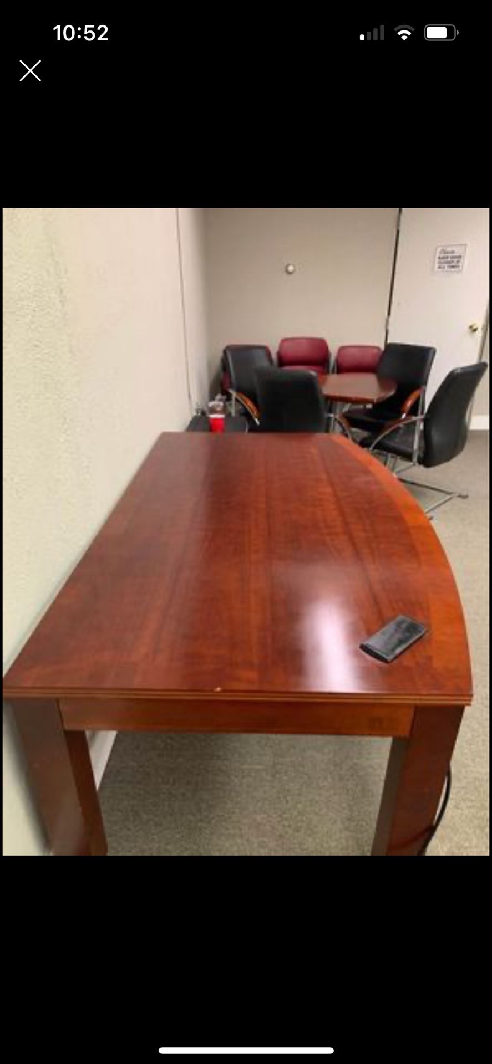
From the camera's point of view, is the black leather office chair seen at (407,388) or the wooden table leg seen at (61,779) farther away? The black leather office chair.
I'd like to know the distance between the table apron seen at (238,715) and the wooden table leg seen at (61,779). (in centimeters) 40.0cm.
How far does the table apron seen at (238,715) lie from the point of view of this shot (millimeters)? 1125mm.
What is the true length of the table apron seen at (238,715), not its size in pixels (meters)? 0.624m.
